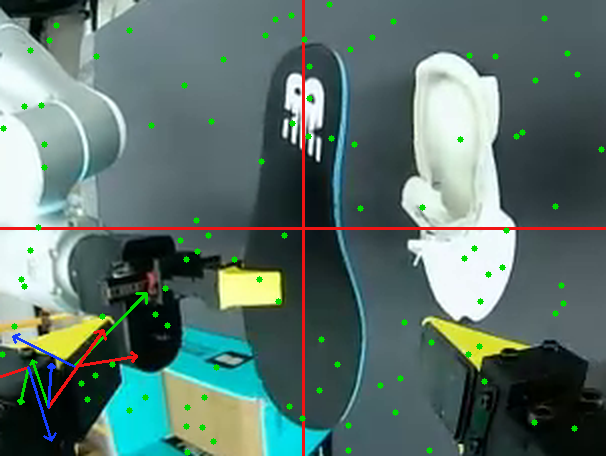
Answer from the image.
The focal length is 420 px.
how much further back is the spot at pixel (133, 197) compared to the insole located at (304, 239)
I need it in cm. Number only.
56.1
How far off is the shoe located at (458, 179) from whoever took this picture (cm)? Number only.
41.2
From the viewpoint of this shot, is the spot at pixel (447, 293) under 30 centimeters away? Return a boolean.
False
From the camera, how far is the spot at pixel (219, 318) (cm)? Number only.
72.0
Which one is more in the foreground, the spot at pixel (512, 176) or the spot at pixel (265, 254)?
spot at pixel (265, 254)
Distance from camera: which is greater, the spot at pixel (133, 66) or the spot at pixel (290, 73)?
spot at pixel (133, 66)
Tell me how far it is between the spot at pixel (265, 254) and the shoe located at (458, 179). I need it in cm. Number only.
23.6
